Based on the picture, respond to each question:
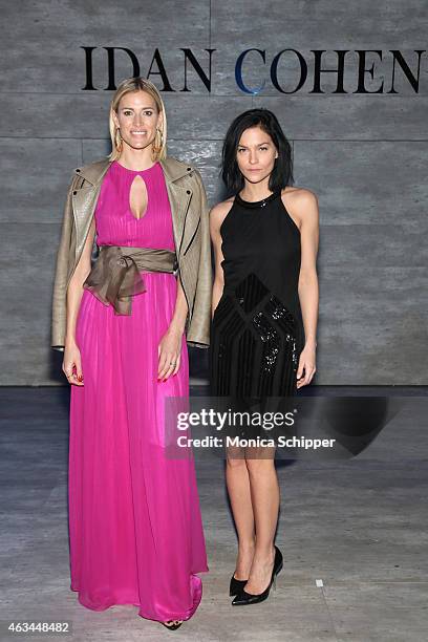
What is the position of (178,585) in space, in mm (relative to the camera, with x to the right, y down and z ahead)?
(-130, 982, 3285)

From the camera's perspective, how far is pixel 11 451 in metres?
5.77

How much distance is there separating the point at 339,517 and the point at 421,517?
42 centimetres

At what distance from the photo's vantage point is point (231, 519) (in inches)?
176

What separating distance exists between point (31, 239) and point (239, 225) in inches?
183

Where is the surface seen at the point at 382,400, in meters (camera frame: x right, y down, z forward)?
(1.42, 0.67, 7.50)

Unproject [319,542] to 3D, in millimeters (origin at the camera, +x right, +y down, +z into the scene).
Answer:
(494, 1039, 4148)

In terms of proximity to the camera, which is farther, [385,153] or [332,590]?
[385,153]

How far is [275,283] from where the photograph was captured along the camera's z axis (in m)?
3.26

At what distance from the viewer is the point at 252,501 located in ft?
11.4

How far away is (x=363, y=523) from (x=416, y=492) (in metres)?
0.65

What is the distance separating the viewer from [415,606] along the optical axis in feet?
11.3

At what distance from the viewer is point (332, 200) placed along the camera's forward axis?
7.64 metres

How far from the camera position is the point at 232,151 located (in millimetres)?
3271

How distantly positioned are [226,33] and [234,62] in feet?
0.82

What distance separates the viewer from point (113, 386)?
327 centimetres

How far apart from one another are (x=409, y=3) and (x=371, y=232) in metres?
1.94

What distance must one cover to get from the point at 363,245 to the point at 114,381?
4822mm

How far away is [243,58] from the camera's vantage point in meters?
7.47

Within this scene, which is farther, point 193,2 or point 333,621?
point 193,2
